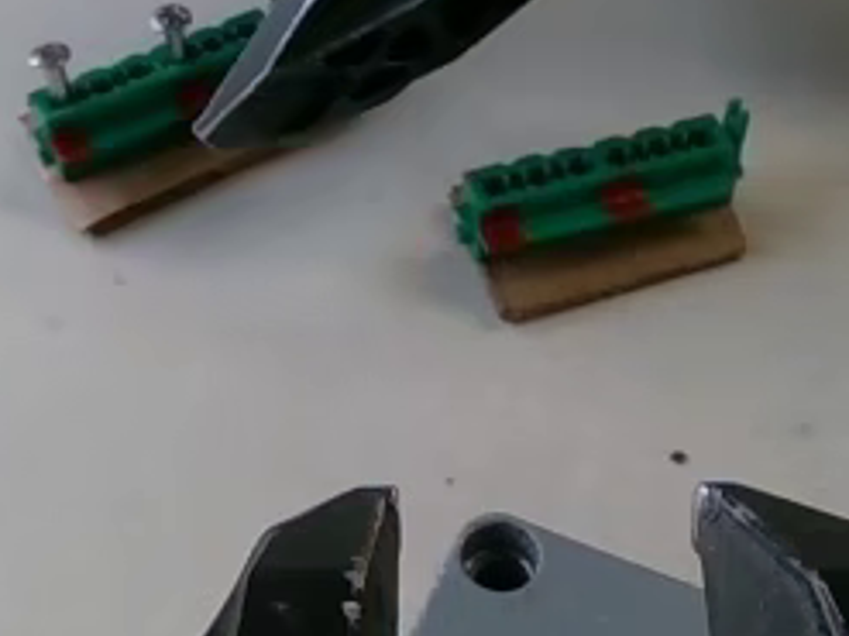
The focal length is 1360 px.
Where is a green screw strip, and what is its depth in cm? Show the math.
Position in the image: (610, 183)
Opposite edges: (458, 225), (741, 150)
Size in pixels = sqrt((741 - 458)**2 + (225 - 150)**2) = 293 px
Real size ~ 4.8 cm
Distance from the camera = focal length * real size / size in pixels = 1360 * 4.8 / 293 = 22.3 cm
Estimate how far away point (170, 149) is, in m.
0.238
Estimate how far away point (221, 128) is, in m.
0.220
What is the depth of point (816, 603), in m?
0.076
